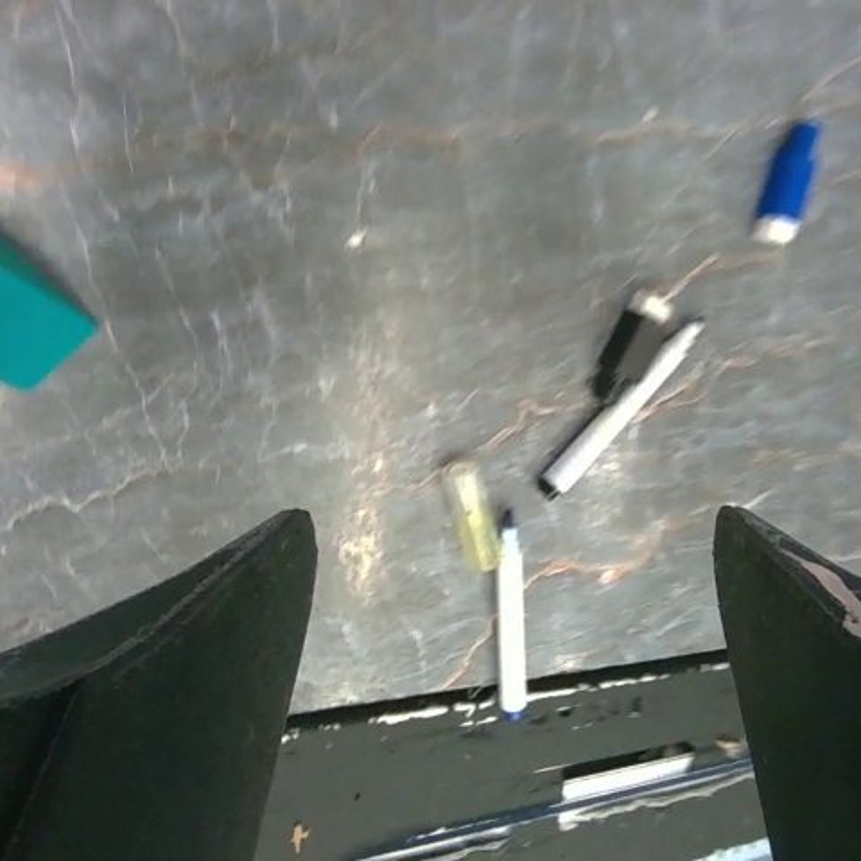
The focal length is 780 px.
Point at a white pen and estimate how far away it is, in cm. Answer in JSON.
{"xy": [564, 470], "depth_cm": 27.1}
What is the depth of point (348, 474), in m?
0.24
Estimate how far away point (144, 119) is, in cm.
19.2
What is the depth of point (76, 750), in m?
0.07
